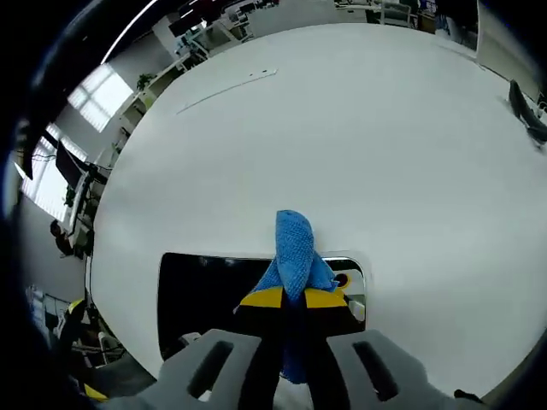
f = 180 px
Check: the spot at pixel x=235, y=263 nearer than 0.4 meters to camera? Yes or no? Yes
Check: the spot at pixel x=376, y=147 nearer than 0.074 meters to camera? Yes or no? No
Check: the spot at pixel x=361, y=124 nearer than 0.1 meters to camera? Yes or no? No
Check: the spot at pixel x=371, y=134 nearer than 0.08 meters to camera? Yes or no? No
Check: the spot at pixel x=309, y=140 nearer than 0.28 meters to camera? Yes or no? Yes
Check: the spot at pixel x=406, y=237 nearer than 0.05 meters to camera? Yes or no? No
